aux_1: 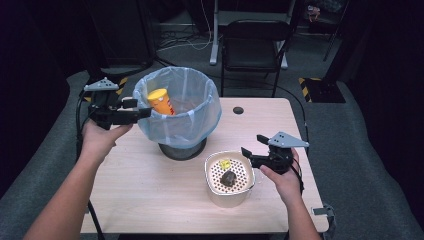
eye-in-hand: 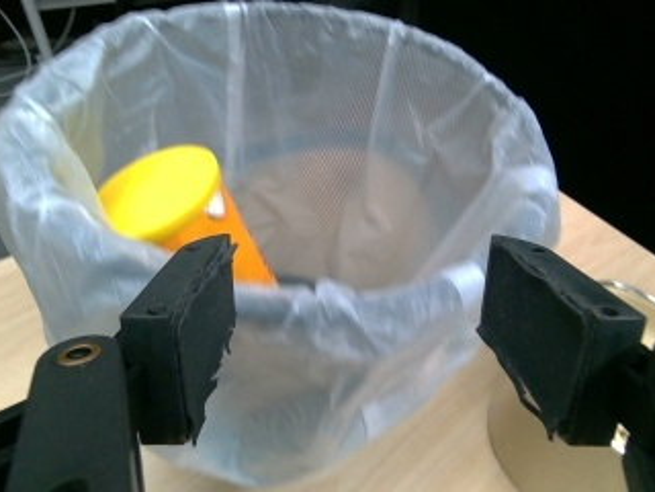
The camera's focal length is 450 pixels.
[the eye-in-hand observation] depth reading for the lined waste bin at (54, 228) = 139mm
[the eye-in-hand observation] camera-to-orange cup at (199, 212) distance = 198mm
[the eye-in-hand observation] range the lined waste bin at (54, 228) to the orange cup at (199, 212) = 66mm
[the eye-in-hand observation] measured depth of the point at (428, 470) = 365mm
